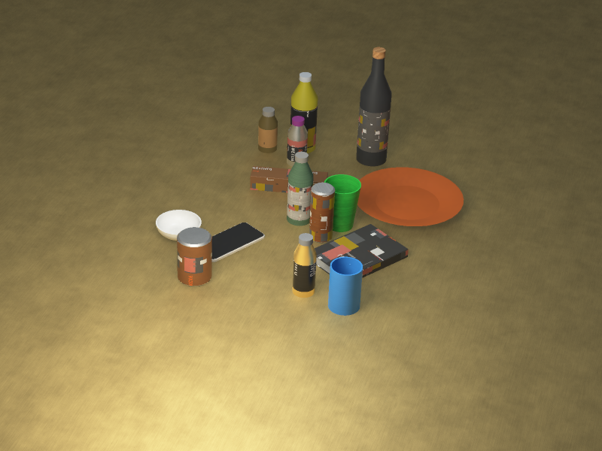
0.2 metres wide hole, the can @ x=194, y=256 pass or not Yes.
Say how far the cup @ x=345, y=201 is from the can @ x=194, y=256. ~0.39 metres.
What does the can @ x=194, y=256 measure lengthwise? ~0.13 metres.
